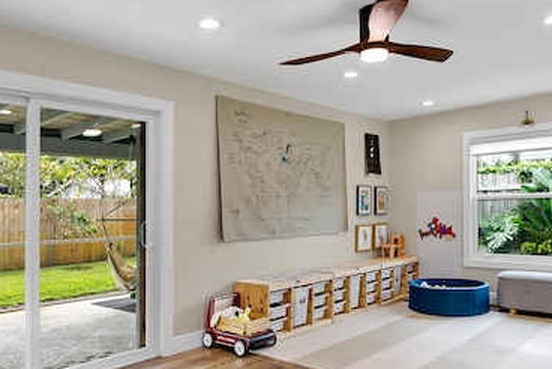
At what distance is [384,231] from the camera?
6.62m

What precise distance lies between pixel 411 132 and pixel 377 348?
11.4ft

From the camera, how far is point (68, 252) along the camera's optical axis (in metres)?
3.68

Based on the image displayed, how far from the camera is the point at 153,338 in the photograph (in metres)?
4.06

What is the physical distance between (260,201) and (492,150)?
3.03m

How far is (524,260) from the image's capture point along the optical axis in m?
5.50

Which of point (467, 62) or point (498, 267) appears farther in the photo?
point (498, 267)

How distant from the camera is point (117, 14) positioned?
323cm

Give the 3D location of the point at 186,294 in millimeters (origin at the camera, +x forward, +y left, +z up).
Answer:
(4251, 779, -980)

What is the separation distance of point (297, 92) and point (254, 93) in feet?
1.63

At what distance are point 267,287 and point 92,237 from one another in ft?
5.02

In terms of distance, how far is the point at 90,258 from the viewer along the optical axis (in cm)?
383

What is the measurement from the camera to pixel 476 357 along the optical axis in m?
3.65

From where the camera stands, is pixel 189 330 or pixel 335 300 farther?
pixel 335 300

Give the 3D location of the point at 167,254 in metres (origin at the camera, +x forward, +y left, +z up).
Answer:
(4.13, 0.91, -0.60)

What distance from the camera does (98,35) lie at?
3.58 metres

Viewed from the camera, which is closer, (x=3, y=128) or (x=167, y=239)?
(x=3, y=128)

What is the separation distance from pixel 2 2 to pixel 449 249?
5276mm

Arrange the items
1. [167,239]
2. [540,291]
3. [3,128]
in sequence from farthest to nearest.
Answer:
[540,291], [167,239], [3,128]

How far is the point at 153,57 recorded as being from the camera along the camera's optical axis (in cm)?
406

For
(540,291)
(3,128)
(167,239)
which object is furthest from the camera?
(540,291)

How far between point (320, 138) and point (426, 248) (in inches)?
85.0

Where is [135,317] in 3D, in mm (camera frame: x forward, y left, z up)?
(4085, 1176, -1130)
